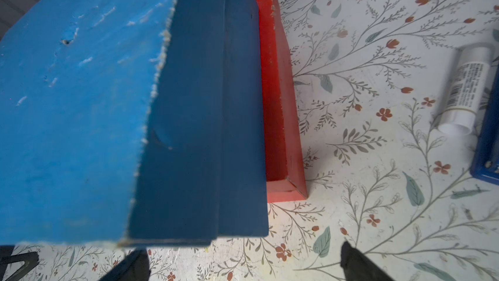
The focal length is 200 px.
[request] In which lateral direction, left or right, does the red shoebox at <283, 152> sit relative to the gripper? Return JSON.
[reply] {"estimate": "right"}
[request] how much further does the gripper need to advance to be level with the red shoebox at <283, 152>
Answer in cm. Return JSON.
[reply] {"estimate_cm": 8.6}
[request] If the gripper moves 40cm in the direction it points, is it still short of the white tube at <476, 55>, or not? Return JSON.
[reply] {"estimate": false}
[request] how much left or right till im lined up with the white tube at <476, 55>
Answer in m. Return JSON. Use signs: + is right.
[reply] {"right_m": 0.243}
